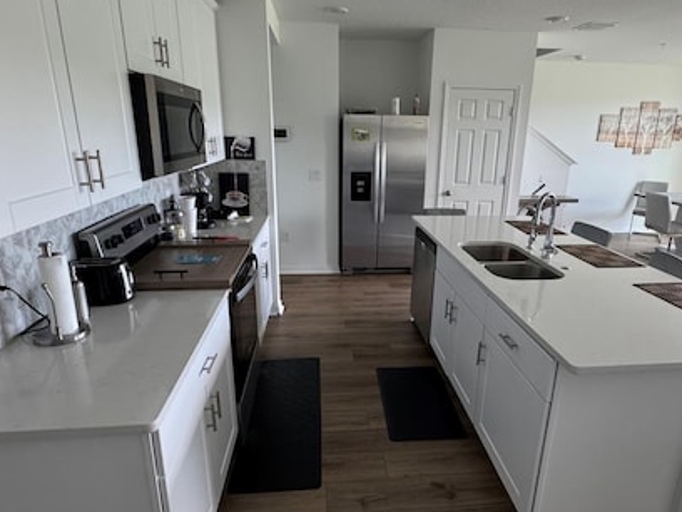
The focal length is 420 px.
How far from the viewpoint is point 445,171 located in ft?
15.4

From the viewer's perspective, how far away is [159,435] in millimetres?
1095

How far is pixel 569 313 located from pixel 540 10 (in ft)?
10.1

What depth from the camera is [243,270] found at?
2185mm

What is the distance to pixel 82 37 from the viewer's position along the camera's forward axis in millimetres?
1373

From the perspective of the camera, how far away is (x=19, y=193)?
1067 millimetres

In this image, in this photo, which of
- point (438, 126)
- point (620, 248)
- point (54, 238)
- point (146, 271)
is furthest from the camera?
point (620, 248)

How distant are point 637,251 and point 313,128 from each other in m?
4.85

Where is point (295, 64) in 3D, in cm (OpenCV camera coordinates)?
(-44, -194, 424)

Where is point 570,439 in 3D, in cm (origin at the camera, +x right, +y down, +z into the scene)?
(82, 64, 143)

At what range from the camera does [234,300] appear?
1992 mm

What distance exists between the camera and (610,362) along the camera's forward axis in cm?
124

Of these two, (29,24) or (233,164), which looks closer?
(29,24)

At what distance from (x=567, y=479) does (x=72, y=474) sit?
5.17ft

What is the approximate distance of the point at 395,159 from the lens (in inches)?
174

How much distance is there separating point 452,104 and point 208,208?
9.19ft

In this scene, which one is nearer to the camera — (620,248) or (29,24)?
(29,24)

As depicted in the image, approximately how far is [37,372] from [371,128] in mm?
3656

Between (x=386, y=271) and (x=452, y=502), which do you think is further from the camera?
(x=386, y=271)

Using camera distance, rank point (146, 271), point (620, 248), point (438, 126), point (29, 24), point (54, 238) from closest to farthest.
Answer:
point (29, 24), point (54, 238), point (146, 271), point (438, 126), point (620, 248)

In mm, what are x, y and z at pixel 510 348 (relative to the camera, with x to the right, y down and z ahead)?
(703, 379, 1677)

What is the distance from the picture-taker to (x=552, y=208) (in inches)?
93.7

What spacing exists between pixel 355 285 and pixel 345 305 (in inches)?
21.8
